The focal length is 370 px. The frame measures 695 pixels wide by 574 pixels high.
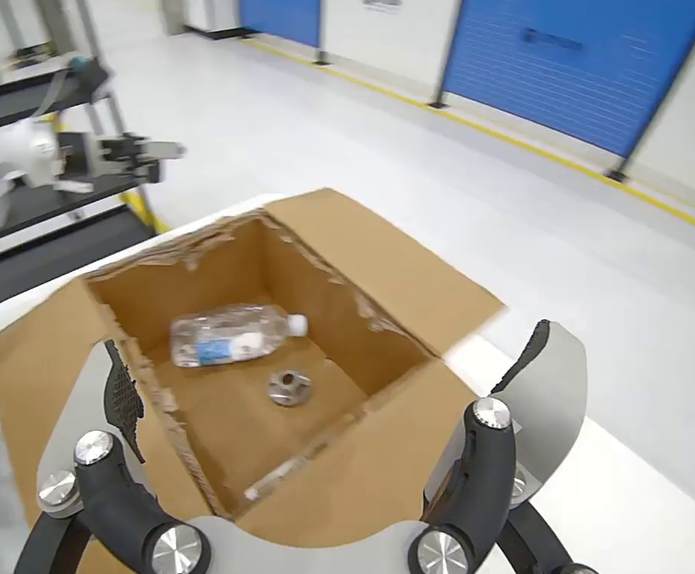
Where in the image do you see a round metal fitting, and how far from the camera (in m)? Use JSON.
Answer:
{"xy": [290, 384], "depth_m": 0.459}

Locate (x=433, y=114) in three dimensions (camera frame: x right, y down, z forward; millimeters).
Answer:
(649, -1336, 2967)

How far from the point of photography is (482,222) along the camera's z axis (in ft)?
6.45

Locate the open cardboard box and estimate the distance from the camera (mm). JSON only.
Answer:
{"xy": [391, 252], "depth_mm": 448}

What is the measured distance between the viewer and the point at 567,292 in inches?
64.66

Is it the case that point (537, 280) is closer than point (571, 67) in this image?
Yes

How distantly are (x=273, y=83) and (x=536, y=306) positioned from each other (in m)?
2.86

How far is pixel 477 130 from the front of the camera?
2812 mm

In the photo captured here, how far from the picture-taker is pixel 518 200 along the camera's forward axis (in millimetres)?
2151

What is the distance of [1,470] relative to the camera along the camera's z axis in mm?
965

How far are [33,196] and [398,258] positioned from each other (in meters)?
1.56

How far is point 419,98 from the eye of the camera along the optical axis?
3.17m

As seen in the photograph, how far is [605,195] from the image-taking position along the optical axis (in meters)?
2.29

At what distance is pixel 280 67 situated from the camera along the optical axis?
350.6 cm

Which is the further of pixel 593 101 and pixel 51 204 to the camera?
pixel 593 101

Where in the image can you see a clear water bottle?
(230,343)

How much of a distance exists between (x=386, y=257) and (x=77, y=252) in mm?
1627

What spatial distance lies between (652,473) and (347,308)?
0.44m

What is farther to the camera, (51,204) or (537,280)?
(537,280)

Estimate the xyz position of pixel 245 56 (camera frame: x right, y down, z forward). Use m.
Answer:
(-1.046, -2.294, 3.691)
